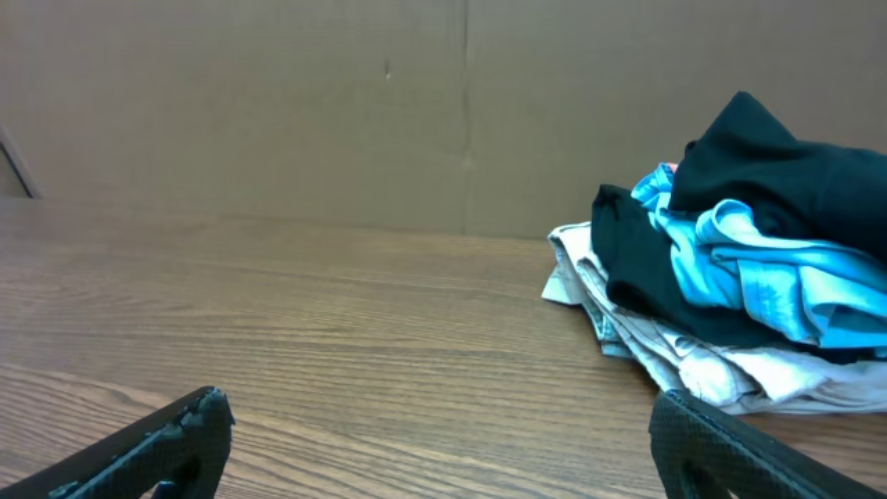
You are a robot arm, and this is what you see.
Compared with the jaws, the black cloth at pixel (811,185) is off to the right.
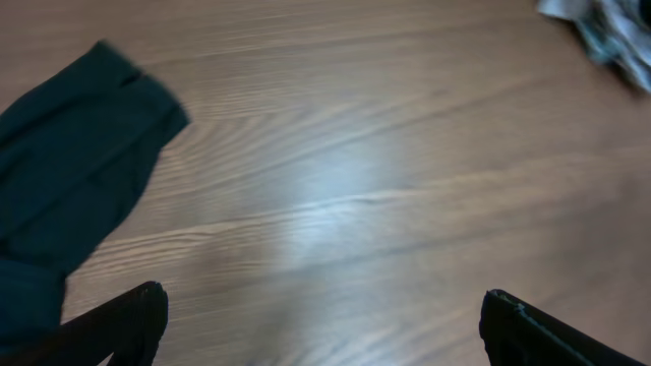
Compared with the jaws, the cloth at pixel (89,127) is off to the left.
